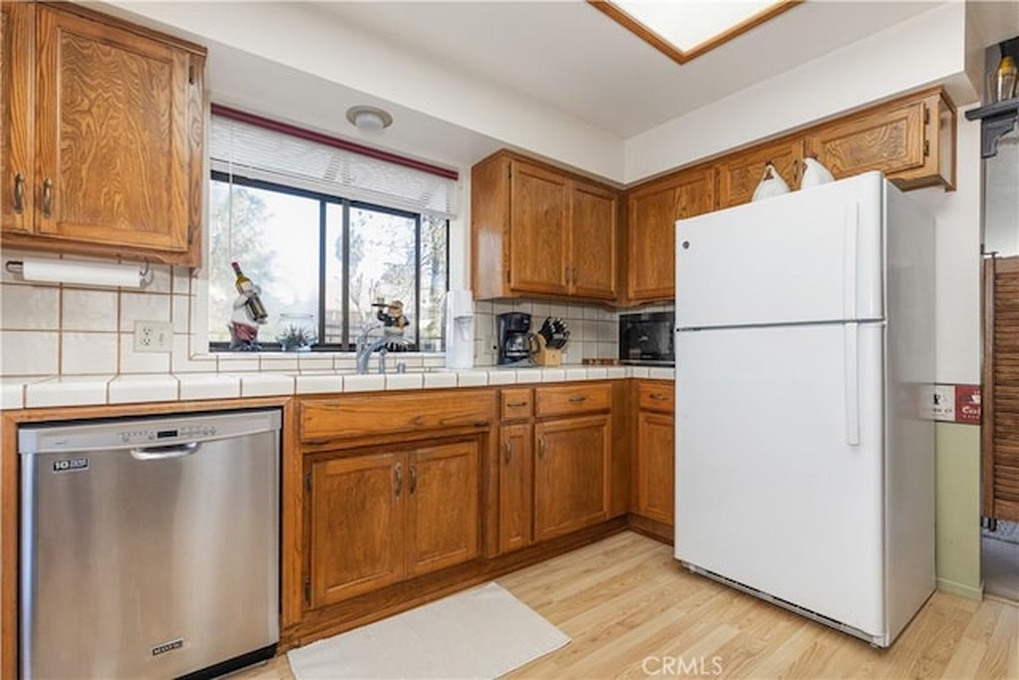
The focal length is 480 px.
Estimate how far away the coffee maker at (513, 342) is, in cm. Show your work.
Edges: (513, 311), (513, 363)
Real size ≈ 30.7 cm
Size in the image = 363 − 311 = 52 px
Depth = focal length × real size ÷ size in the image = 480 × 30.7 ÷ 52 = 283.4 cm
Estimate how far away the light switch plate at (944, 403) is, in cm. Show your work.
Edges: (944, 384), (943, 422)
Real size ≈ 16.5 cm
Size in the image = √((944 − 943)² + (422 − 384)²) = 38 px
Depth = focal length × real size ÷ size in the image = 480 × 16.5 ÷ 38 = 208.4 cm
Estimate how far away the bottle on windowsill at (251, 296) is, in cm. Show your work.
Edges: (236, 261), (260, 323)
Real size ≈ 29.4 cm
Size in the image = √((260 − 236)² + (323 − 261)²) = 66 px
Depth = focal length × real size ÷ size in the image = 480 × 29.4 ÷ 66 = 213.8 cm
